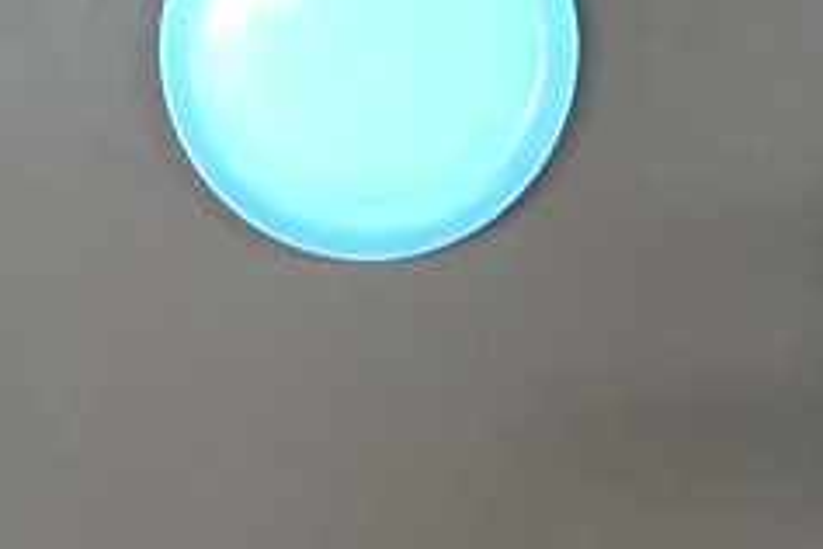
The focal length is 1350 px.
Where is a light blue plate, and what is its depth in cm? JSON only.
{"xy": [369, 50], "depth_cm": 60.8}
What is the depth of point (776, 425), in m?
0.630
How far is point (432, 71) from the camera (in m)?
0.609
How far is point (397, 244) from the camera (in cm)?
61.1
